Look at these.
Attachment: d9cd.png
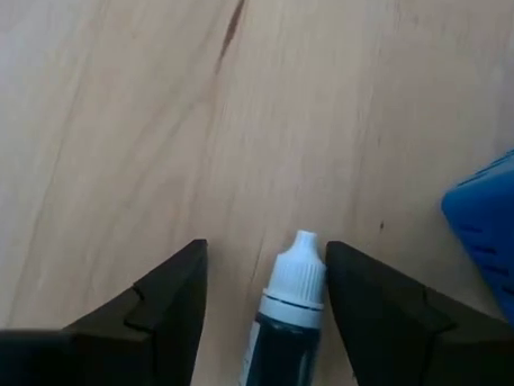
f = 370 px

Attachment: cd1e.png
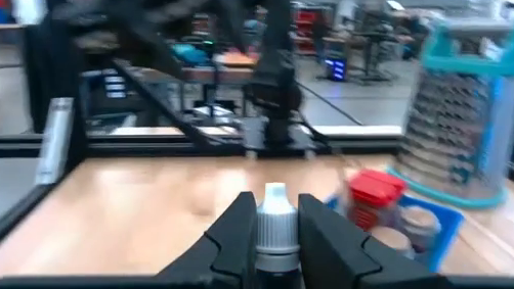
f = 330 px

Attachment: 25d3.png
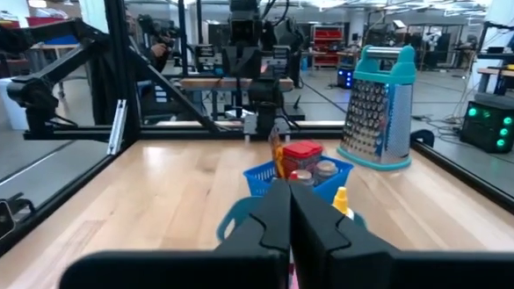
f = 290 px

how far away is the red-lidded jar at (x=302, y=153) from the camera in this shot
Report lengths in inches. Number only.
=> 17.7
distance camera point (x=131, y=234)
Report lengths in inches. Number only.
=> 15.4
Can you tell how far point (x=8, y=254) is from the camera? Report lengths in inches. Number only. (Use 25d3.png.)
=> 14.1
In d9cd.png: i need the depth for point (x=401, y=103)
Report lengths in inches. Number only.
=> 5.0
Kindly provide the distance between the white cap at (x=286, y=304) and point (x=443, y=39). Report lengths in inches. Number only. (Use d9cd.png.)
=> 4.3
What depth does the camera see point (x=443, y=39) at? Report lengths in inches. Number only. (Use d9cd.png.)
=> 5.3
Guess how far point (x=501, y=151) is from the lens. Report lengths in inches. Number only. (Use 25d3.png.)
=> 117.0
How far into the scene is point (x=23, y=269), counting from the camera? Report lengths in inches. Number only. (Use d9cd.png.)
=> 4.0
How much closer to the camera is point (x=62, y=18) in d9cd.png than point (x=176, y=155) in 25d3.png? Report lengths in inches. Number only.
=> 21.7
